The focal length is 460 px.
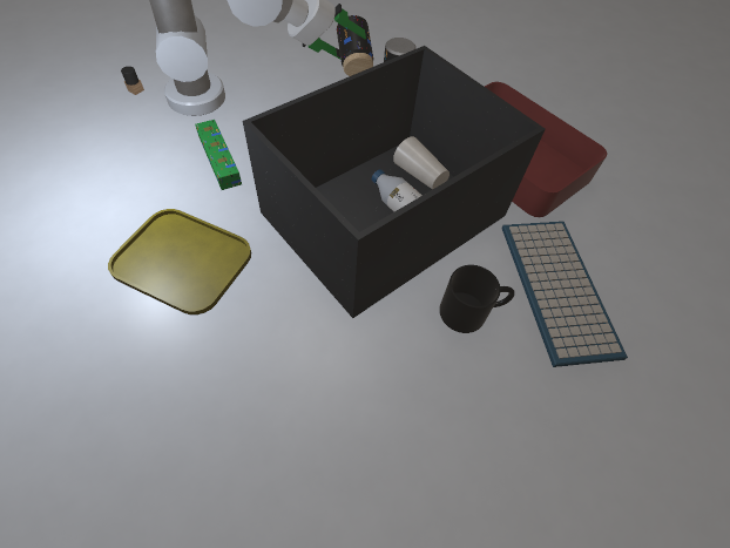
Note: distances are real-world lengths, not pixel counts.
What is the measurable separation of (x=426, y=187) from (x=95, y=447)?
29.48 inches

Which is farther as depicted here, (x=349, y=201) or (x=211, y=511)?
(x=349, y=201)

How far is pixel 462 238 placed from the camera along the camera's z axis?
881 millimetres

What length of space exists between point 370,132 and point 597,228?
0.511 m

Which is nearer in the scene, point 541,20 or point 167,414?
point 167,414

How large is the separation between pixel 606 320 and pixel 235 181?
0.754m

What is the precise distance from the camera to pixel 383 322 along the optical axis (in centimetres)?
79.7

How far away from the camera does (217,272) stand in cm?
83.2

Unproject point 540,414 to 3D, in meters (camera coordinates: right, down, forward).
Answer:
(0.276, 0.221, 0.720)

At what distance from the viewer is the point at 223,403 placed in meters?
0.704

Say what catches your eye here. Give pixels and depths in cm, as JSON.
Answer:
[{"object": "jar", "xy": [355, 47], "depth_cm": 104.7}, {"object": "keyboard", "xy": [562, 295], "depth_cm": 82.9}, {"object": "mug", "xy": [474, 292], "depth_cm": 82.2}, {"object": "cup", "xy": [420, 163], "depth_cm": 94.0}]

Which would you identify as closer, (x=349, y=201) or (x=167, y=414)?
(x=167, y=414)

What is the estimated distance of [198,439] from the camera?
0.672 m

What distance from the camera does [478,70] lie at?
1241 mm

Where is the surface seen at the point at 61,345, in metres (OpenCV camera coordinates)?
(-0.488, 0.115, 0.742)

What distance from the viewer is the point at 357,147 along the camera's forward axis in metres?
0.959

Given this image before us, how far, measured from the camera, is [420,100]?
0.965 metres

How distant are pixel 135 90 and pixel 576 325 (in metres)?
1.096
